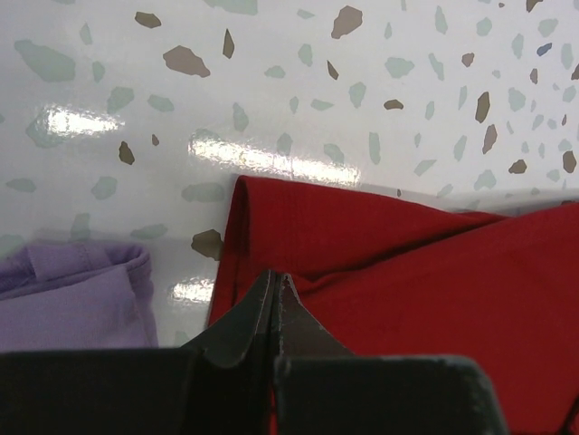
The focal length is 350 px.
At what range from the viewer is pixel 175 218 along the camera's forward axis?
0.174 metres

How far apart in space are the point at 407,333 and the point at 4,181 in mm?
247

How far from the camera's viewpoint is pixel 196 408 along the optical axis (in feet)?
0.125

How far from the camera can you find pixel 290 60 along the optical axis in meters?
0.182

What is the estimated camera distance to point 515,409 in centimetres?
32.5

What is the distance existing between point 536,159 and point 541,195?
31 mm

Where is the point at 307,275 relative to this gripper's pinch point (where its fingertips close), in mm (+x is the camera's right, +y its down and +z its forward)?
(15, 8, 58)

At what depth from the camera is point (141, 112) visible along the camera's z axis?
16.0cm

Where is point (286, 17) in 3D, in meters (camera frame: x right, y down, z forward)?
(-0.005, -0.102, 0.177)

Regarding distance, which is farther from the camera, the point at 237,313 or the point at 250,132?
the point at 250,132

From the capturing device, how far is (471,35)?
0.736 ft

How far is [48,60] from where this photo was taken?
143mm

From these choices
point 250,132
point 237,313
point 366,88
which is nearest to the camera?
point 237,313

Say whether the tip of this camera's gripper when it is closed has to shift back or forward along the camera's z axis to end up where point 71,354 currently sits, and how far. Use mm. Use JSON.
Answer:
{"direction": "back", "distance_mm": 115}

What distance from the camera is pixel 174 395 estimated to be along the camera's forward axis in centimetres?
3.2

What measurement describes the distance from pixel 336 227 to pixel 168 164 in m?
0.097

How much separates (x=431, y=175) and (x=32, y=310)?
0.734ft

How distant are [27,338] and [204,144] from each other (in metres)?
0.107

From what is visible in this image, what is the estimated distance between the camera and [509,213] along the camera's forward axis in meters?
0.271

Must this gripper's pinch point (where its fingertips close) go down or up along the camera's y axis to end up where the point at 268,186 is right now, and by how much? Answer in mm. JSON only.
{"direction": "up", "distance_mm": 42}

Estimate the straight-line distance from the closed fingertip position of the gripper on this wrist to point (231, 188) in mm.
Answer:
59

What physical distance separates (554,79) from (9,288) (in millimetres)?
361

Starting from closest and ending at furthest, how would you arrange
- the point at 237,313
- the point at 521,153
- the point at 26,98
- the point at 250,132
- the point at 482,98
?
the point at 237,313 → the point at 26,98 → the point at 250,132 → the point at 482,98 → the point at 521,153

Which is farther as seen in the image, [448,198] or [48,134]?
[448,198]

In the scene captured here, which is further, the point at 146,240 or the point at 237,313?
the point at 146,240

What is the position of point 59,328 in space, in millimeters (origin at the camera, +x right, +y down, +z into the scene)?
(-91, 41, 134)

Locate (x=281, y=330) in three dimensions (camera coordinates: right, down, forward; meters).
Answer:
(-0.003, 0.027, 0.085)
